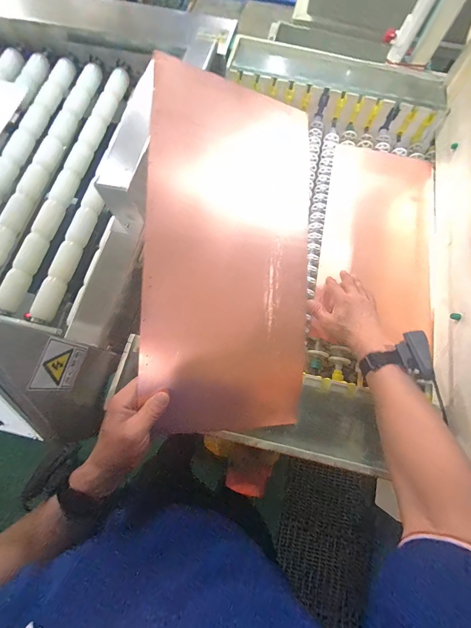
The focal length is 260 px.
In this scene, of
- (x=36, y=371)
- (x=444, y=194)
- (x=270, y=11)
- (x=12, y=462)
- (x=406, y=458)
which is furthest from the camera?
(x=270, y=11)

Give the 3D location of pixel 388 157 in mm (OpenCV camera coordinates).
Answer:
(379, -388, 652)

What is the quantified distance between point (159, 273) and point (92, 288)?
20.2 centimetres

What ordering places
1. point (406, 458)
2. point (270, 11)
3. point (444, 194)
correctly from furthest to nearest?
point (270, 11), point (444, 194), point (406, 458)

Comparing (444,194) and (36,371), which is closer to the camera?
(36,371)

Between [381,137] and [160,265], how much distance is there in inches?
28.11

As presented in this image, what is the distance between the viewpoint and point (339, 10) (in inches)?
53.03

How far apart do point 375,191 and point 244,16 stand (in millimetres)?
2032

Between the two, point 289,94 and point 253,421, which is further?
point 289,94

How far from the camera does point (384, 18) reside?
4.370 feet

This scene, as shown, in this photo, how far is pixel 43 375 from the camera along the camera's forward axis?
0.973 feet

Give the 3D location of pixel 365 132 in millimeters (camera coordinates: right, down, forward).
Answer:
(346, -486, 702)

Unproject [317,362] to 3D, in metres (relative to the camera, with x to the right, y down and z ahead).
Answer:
(0.166, 0.097, 0.527)

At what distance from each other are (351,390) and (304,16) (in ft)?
6.399

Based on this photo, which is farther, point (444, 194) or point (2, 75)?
point (2, 75)

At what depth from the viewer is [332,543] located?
381 mm

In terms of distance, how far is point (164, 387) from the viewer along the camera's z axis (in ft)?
1.185

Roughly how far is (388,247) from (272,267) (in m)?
0.451

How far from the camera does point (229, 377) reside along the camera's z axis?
1.329 feet

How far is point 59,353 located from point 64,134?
68.3 centimetres

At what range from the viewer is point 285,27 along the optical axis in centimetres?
138.2

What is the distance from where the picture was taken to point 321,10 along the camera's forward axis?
4.466 ft

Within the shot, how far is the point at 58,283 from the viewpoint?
57.1cm
